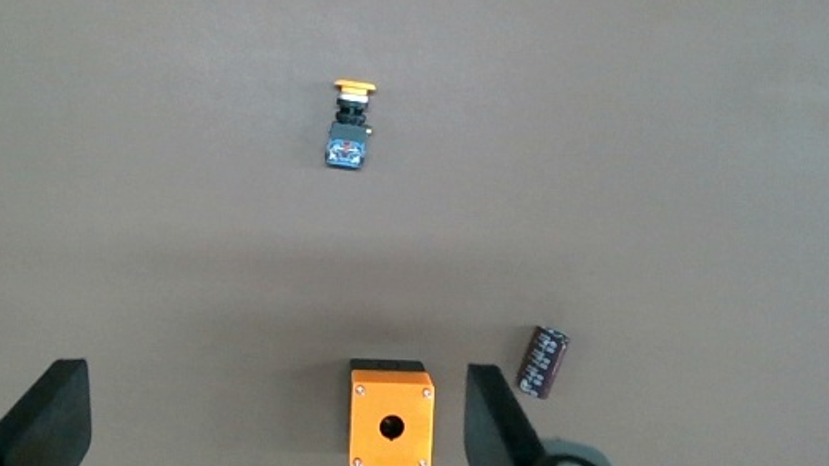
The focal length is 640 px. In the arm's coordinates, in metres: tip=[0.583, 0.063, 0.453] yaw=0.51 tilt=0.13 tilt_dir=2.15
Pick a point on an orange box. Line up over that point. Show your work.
Orange box: at (393, 392)
Where the gripper would land: (315, 216)
Offset right in the image ~ 0.068 m
Offset up in the image ~ -0.150 m
Image right, in the arm's axes = (cos(yaw), sin(yaw)) = (cos(0.51), sin(0.51)) = (0.873, 0.488)
Image up, in the arm's axes = (-sin(yaw), cos(yaw)) = (-0.488, 0.873)
Move = offset right * image right + offset up * image up = 0.068 * (0.873, 0.488) + (-0.150) * (-0.488, 0.873) = (0.133, -0.098) m
New position = tip + move = (0.583, 0.063) + (0.133, -0.098) = (0.716, -0.035) m
Distance to move = sqrt(0.133**2 + (-0.098)**2) = 0.165 m
Lined up to begin with (within 0.02 m)? 0.165 >= 0.02, so no
